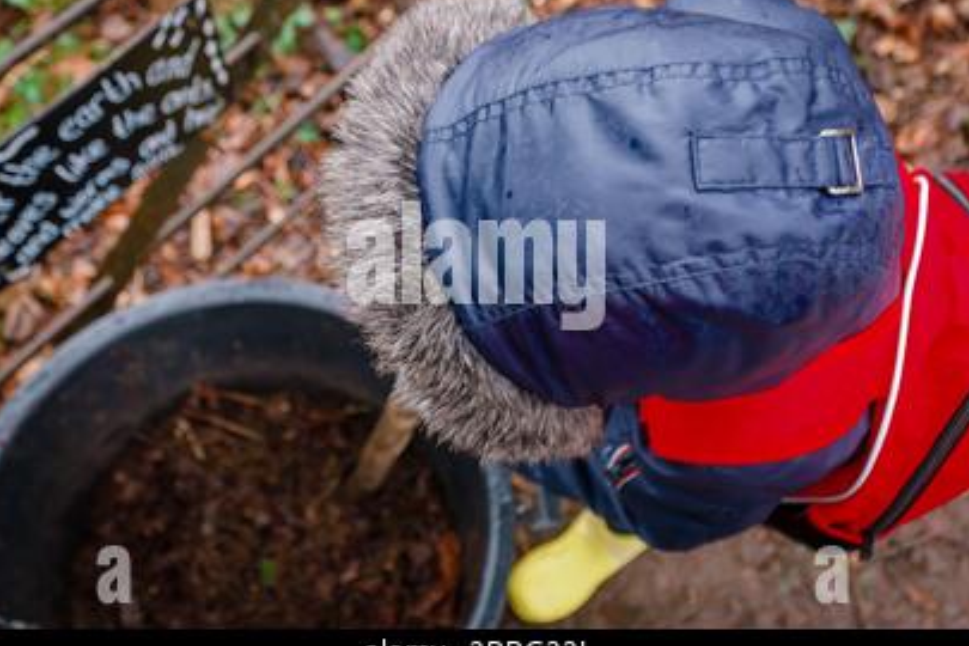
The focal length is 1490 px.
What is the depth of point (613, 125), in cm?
70.2
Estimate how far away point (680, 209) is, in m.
0.697
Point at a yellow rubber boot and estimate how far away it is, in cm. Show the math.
Position in the image: (568, 570)
Edge pixels: (513, 608), (630, 534)
Span in pixels = sqrt((630 - 513)**2 + (608 - 534)**2) = 138 px
Physical span ~ 11.5 cm
Distance from the camera = focal length * physical span / span in pixels = 1490 * 11.5 / 138 = 124.2 cm
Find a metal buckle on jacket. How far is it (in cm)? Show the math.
Position in the image: (857, 166)
Edge pixels: (843, 128), (850, 194)
Span in pixels = sqrt((850 - 843)**2 + (194 - 128)**2) = 66 px
Physical span ~ 3.2 cm
Distance from the camera = focal length * physical span / span in pixels = 1490 * 3.2 / 66 = 72.2 cm
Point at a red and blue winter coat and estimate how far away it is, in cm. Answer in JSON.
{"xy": [716, 276], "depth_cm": 70.3}
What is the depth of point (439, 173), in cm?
73.9
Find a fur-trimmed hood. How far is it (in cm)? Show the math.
Position in the image: (640, 161)
Edge pixels: (333, 238), (893, 171)
Span in pixels = sqrt((893 - 333)**2 + (238 - 171)**2) = 564 px
Physical span ~ 27.2 cm
Distance from the camera = focal length * physical span / span in pixels = 1490 * 27.2 / 564 = 71.9 cm
